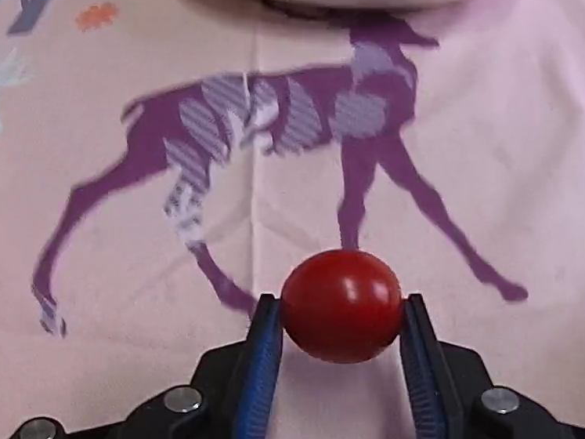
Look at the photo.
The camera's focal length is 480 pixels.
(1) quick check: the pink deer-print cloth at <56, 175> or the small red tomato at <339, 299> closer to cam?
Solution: The small red tomato
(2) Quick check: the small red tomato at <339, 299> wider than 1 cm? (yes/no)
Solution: Yes
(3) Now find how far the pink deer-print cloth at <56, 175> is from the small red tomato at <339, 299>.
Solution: 5.8 in
